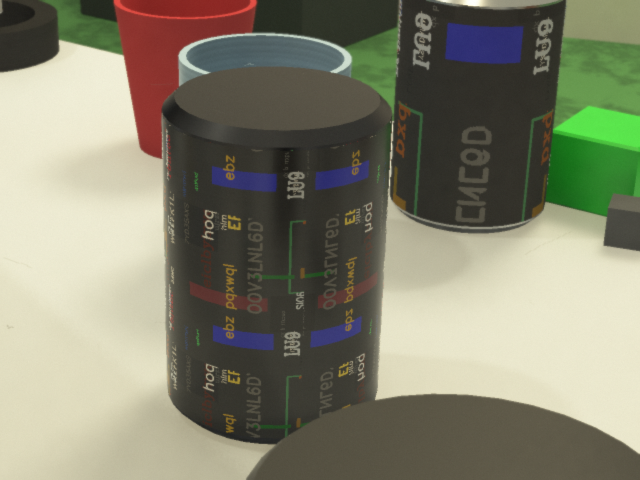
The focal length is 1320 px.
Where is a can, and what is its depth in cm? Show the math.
Location: (273, 247)
Edges: (164, 255), (384, 255)
Size in the image = 384 - 164 = 220 px
Real size ≈ 7.2 cm
Distance from the camera = focal length · real size / size in the image = 1320 · 7.2 / 220 = 43.2 cm
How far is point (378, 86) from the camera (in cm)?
297.0
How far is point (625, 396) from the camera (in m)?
0.47
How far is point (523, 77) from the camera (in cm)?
57.1
